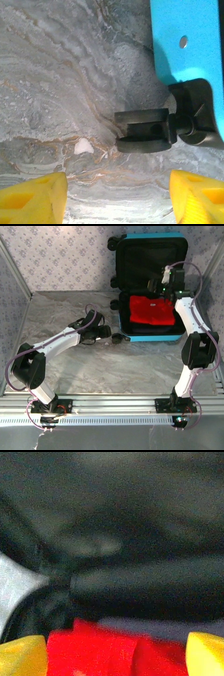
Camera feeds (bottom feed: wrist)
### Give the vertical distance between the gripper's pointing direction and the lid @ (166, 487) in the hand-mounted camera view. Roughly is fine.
27 mm up

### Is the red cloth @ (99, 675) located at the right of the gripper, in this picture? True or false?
False

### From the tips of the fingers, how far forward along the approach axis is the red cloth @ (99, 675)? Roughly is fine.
Roughly 86 mm

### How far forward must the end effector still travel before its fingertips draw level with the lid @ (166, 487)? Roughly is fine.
Roughly 139 mm

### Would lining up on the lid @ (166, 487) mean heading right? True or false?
True

